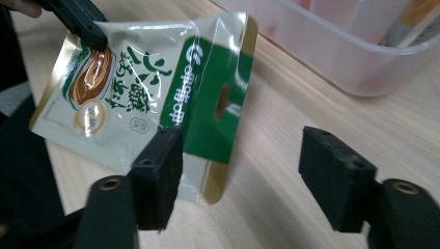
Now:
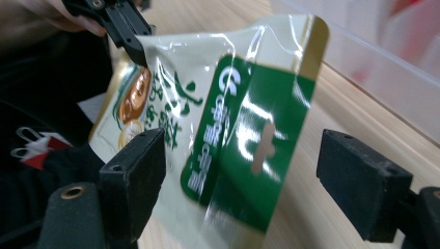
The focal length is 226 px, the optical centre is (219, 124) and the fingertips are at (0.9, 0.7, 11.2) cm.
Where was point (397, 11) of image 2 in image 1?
out of view
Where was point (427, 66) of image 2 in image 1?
[313, 9]
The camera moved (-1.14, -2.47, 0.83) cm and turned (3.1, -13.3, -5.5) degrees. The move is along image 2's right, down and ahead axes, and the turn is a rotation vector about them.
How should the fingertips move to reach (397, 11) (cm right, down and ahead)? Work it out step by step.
In image 1: out of view, so can't triangulate
Depth by eye ≈ 11.7 cm
Right of the camera = (x - centre x) * depth / focal length = (397 - 219) * 11.7 / 226 = 9.2 cm
Down from the camera = (y - centre y) * depth / focal length = (11 - 124) * 11.7 / 226 = -5.8 cm
Offset = (right, down, depth) - fingertips = (9.2, -5.8, 11.7) - (0.9, 0.7, 11.2) = (8.3, -6.5, 0.5) cm
If I closed now, would that point be between the fingertips? no
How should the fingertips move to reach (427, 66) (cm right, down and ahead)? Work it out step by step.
In image 1: (313, 9)
Lens distortion: small
Without the rotation = (313, 9) rotated by (-3.1, 13.3, 5.5) degrees = (391, 22)
Parallax in y = 22 - 66 = -44 px
Pixels from centre = 22 - 124 = -102 px
Depth = (focal length * move down - pixels from centre * move ahead) / parallax = (226 * (-2.47) - (-102) * 0.83) / (-44) = (-558.22 - (-84.66)) / (-44) = -473.56 / (-44) = 10.8 cm
Right of the camera = (x - centre x) * depth / focal length = (427 - 219) * 10.8 / 226 = 9.9 cm
Down from the camera = (y - centre y) * depth / focal length = (66 - 124) * 10.8 / 226 = -2.8 cm
Offset = (right, down, depth) - fingertips = (9.9, -2.8, 10.8) - (0.9, 0.7, 11.2) = (9.0, -3.5, -0.4) cm
If I closed now, would that point be between the fingertips? no
